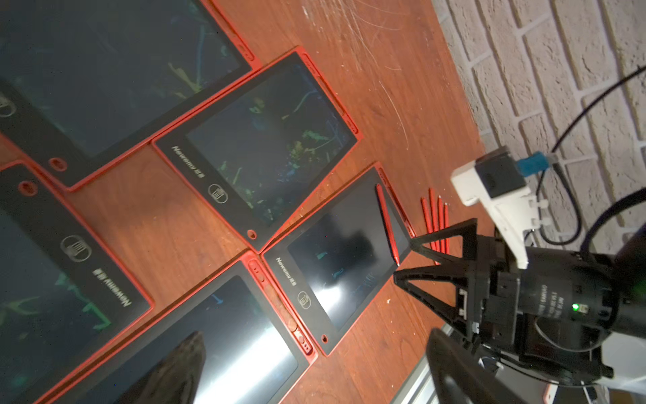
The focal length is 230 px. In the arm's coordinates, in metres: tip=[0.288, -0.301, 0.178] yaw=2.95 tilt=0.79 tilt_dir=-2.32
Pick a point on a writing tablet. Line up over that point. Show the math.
Writing tablet: at (108, 68)
Spot straight below the gripper: (245, 286)
Gap right in the picture: about -0.130 m
Gap up in the picture: about 0.185 m
Picture right, in the arm's axes = (cos(yaw), sin(yaw)) = (cos(2.95), sin(2.95)) = (-0.982, 0.190)
Picture up, in the arm's axes = (-sin(yaw), cos(yaw)) = (-0.190, -0.982)
Move = gap right * picture right + gap up * picture up = -0.130 * (-0.982, 0.190) + 0.185 * (-0.190, -0.982) = (0.093, -0.206) m
Goal = tip + move = (0.288, -0.301) + (0.093, -0.206) = (0.381, -0.507) m
Length of the move = sqrt(0.093^2 + (-0.206)^2) = 0.226 m
Lined up before moving (within 0.02 m)? 0.226 >= 0.02, so no
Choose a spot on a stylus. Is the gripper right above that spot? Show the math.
Stylus: at (380, 191)
Spot straight below the gripper: (245, 286)
Gap right in the picture: about 0.187 m
Gap up in the picture: about 0.115 m
Picture right, in the arm's axes = (cos(yaw), sin(yaw)) = (cos(2.95), sin(2.95)) = (-0.982, 0.190)
Picture up, in the arm's axes = (-sin(yaw), cos(yaw)) = (-0.190, -0.982)
Move = gap right * picture right + gap up * picture up = 0.187 * (-0.982, 0.190) + 0.115 * (-0.190, -0.982) = (-0.205, -0.077) m
Goal = tip + move = (0.288, -0.301) + (-0.205, -0.077) = (0.083, -0.378) m
Length of the move = sqrt((-0.205)^2 + (-0.077)^2) = 0.219 m
Lined up (within 0.02 m)? 0.219 >= 0.02, so no
